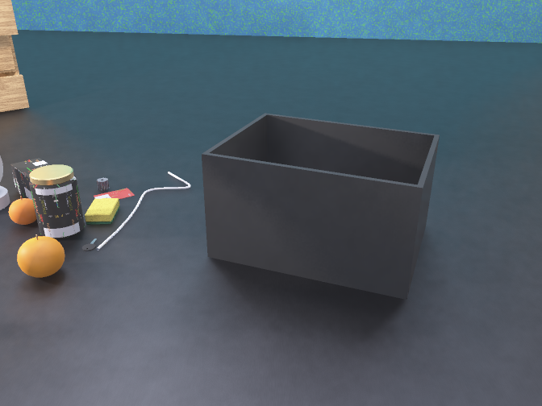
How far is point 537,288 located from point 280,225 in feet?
1.637

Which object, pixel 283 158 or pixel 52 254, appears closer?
pixel 52 254

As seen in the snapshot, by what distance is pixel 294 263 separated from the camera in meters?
0.958

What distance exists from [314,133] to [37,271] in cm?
62.5

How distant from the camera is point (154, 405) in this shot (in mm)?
693

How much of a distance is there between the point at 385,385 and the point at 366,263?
0.239m

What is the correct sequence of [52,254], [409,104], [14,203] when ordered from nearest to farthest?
[52,254] < [14,203] < [409,104]

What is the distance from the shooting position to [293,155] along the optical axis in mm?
1193

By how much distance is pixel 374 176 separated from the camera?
44.74 inches

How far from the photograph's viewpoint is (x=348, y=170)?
45.50 inches

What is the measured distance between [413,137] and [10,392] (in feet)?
2.774

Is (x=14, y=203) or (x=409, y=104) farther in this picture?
(x=409, y=104)

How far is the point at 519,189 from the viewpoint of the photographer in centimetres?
133.7

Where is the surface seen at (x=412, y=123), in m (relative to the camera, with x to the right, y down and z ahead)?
(0.535, -0.300, 1.885)

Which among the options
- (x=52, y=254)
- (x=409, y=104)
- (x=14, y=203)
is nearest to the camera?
(x=52, y=254)

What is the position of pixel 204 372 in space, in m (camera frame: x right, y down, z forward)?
(-0.096, 0.247, 0.746)

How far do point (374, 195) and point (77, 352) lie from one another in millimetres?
525

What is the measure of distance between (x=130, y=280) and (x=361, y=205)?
44.9 centimetres

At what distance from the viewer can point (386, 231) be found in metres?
0.858

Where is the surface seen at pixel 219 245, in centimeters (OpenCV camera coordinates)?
(-10.0, 8.3, 100.9)

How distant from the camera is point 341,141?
113.3 centimetres

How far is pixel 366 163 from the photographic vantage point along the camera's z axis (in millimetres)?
1131
